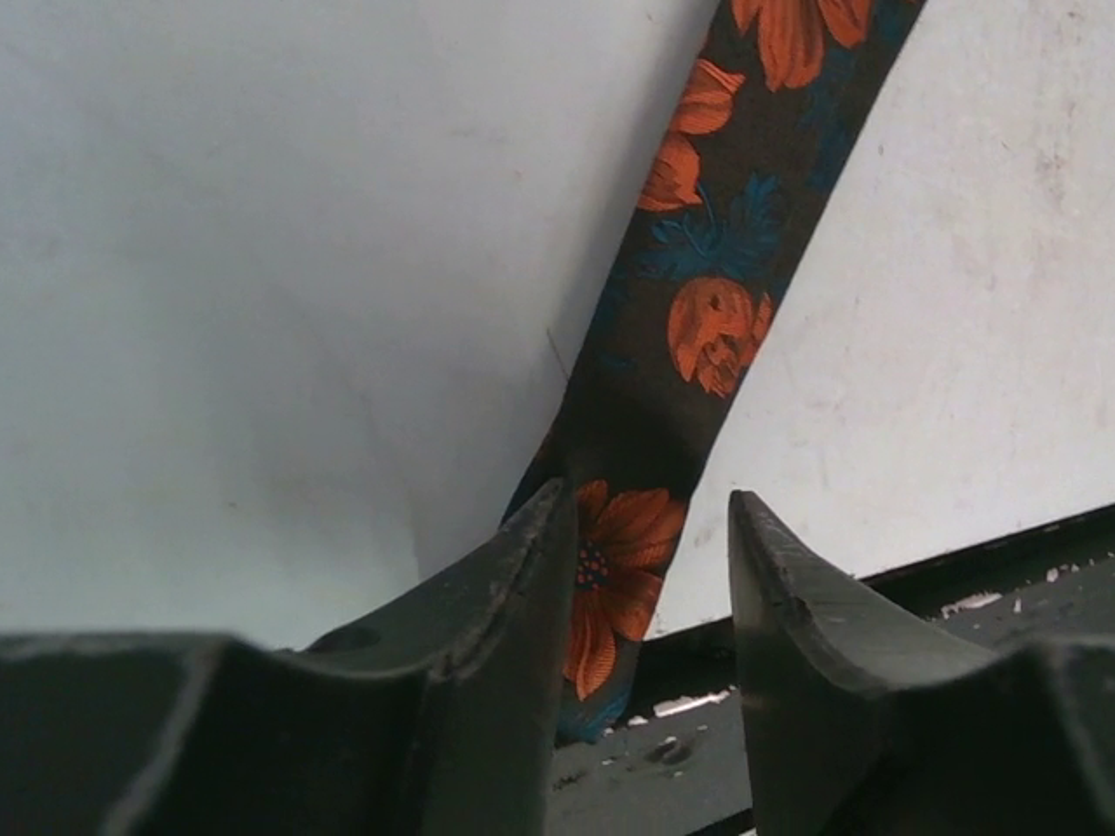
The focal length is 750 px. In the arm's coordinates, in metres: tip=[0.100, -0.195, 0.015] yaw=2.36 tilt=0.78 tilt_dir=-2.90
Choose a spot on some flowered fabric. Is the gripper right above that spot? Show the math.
Flowered fabric: at (795, 56)
Spot straight below the gripper: (637, 501)
Error right in the picture ≈ 0.035 m
Error up in the picture ≈ 0.088 m
Picture right, in the arm's axes = (cos(yaw), sin(yaw)) = (cos(2.36), sin(2.36)) = (-0.710, 0.704)
Picture up, in the arm's axes = (-sin(yaw), cos(yaw)) = (-0.704, -0.710)
Move = error right × picture right + error up × picture up = 0.035 × (-0.710, 0.704) + 0.088 × (-0.704, -0.710) = (-0.087, -0.038) m
Goal = tip + move = (0.100, -0.195) + (-0.087, -0.038) = (0.013, -0.233) m
Distance to move = √((-0.087)² + (-0.038)²) = 0.095 m
Lined up (within 0.02 m)? 0.095 ≥ 0.02, so no
